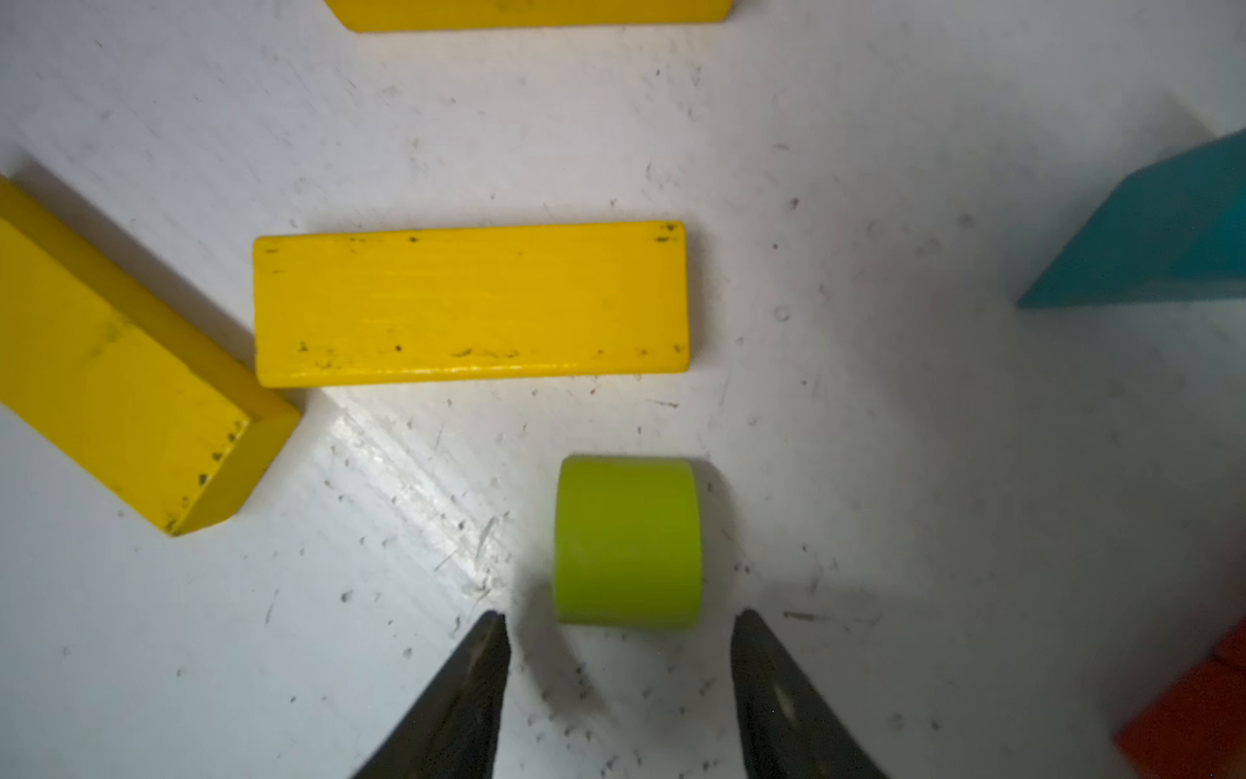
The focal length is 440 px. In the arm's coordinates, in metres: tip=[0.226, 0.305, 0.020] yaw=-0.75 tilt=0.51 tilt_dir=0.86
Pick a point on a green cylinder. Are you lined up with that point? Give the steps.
Green cylinder: pixel (629, 517)
Where the gripper would land: (622, 616)
Offset right in the picture ≈ 0.002 m
Offset up in the picture ≈ 0.025 m
Picture right, in the arm's axes = (cos(yaw), sin(yaw)) = (cos(-0.75), sin(-0.75)) = (0.732, -0.682)
Picture up, in the arm's axes = (-sin(yaw), cos(yaw)) = (0.682, 0.732)
Move = offset right × picture right + offset up × picture up = 0.002 × (0.732, -0.682) + 0.025 × (0.682, 0.732) = (0.019, 0.017) m
New position = tip + move = (0.226, 0.305) + (0.019, 0.017) = (0.245, 0.322) m
Length of the move = √(0.019² + 0.017²) = 0.025 m
Lined up (within 0.02 m)? 0.025 ≥ 0.02, so no
